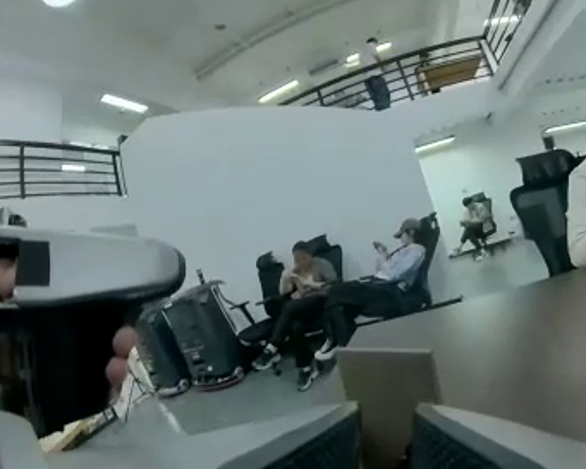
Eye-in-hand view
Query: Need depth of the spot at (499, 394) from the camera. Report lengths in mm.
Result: 210 millimetres
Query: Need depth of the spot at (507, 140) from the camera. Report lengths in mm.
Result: 3771 millimetres
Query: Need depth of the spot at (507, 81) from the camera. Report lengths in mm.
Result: 2695 millimetres
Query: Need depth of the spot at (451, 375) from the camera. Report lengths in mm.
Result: 303 millimetres
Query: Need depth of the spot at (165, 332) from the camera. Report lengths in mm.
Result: 3336 millimetres
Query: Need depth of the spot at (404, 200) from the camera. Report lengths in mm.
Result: 2365 millimetres
